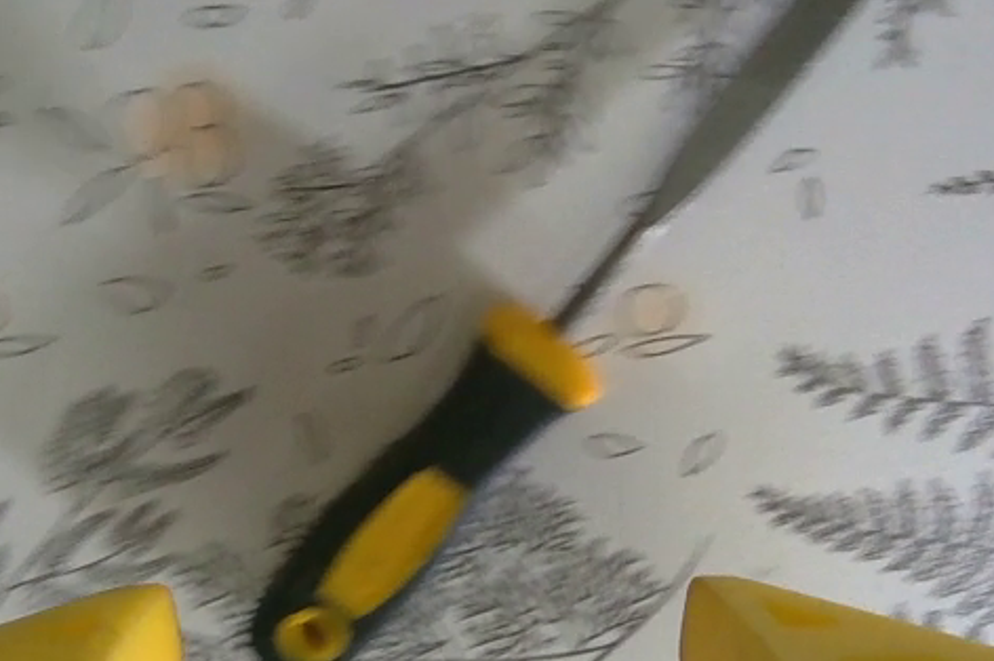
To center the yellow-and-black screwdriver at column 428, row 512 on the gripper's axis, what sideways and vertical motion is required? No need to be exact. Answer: 0mm to the left and 5mm up
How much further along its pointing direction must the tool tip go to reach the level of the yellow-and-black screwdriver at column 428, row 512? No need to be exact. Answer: about 14mm
